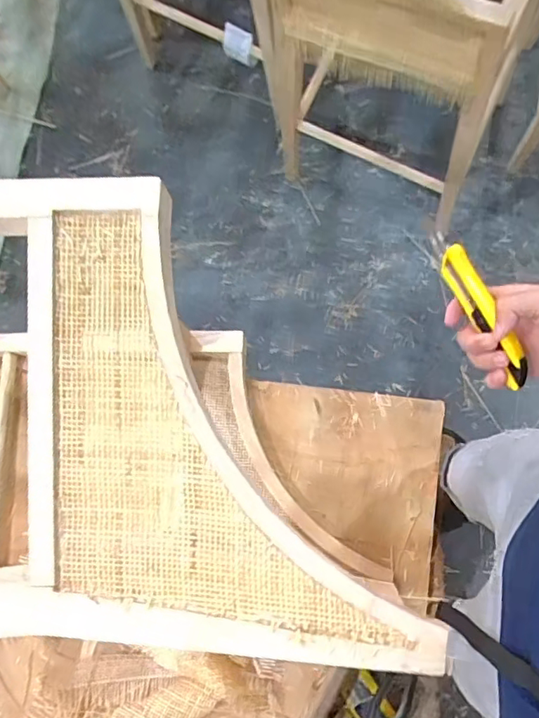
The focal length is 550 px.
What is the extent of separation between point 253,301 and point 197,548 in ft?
3.548

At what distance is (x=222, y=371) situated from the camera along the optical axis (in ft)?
3.488

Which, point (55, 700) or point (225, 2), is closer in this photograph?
point (55, 700)

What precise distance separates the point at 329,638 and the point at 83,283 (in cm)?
41.8

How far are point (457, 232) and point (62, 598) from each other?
1.339 m

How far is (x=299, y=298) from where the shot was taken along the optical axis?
60.45 inches

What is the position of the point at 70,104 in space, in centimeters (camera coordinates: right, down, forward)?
(-57.0, -72.7, 176.1)

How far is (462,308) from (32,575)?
18.96 inches

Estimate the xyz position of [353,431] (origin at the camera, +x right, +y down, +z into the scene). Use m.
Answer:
(0.157, 0.137, 1.001)

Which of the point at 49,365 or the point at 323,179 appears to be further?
the point at 323,179

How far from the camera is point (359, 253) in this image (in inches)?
61.88

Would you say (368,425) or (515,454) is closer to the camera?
(515,454)

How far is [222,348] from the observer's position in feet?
3.387

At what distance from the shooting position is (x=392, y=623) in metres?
0.481

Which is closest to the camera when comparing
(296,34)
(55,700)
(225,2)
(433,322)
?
(55,700)

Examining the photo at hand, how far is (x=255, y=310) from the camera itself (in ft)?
5.035

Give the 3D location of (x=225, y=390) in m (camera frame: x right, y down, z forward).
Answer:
(-0.081, 0.065, 1.045)

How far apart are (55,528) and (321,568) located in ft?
0.858

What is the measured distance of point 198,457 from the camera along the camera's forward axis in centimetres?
52.4

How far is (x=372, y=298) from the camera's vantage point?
152.5 cm

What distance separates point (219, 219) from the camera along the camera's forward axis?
5.404 ft

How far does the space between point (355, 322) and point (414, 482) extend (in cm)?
64.0

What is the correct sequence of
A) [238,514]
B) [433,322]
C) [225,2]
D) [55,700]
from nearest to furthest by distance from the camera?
[238,514] < [55,700] < [433,322] < [225,2]
